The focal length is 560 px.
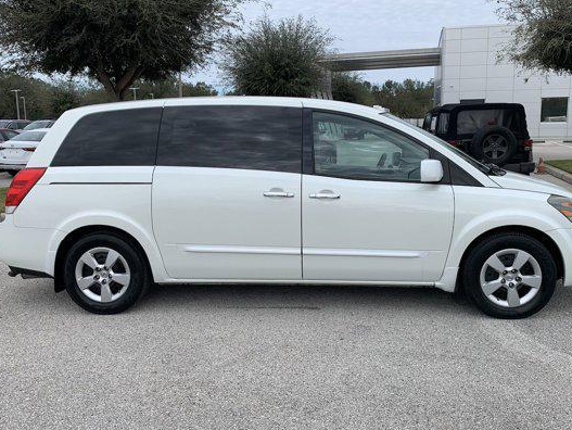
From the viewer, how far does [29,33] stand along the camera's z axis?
12089 millimetres

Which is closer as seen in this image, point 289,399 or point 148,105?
point 289,399

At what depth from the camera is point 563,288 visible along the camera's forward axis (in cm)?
534

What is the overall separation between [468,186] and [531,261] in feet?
2.54

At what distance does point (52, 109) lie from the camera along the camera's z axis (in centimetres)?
7594

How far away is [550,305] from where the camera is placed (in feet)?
16.0

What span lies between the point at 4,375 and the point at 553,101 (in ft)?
142

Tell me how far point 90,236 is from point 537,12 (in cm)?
1607

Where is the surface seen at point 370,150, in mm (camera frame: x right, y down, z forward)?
(699, -533, 4630)

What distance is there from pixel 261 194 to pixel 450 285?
171cm

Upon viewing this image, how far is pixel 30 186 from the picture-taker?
482 centimetres

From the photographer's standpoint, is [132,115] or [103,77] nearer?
[132,115]

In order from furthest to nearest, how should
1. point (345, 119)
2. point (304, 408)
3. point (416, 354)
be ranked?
1. point (345, 119)
2. point (416, 354)
3. point (304, 408)

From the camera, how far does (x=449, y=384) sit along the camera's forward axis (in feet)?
11.4

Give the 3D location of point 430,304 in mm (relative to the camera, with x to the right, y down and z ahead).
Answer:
(1276, 791, 4966)

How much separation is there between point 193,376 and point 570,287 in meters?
3.76

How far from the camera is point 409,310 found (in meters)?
4.83

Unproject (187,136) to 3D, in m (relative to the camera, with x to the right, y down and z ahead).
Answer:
(-0.84, -0.67, 4.79)

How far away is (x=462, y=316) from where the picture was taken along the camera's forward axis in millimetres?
4646

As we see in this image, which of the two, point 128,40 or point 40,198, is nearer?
point 40,198

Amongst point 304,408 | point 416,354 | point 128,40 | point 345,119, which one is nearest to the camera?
point 304,408

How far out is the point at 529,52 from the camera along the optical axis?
1709 cm

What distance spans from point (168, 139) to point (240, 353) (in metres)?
1.92
